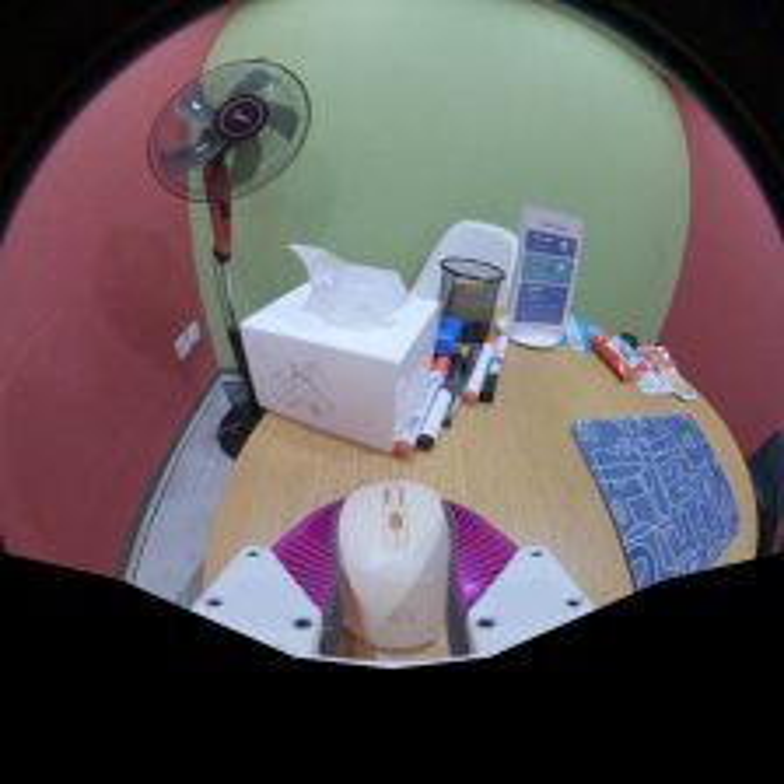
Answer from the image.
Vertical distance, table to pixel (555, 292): 86 mm
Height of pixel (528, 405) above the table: 0 mm
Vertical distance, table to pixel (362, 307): 111 mm
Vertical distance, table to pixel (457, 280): 88 mm
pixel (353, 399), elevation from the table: 50 mm
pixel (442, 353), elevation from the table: 20 mm
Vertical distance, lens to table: 203 mm
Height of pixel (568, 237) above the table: 170 mm
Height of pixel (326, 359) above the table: 80 mm
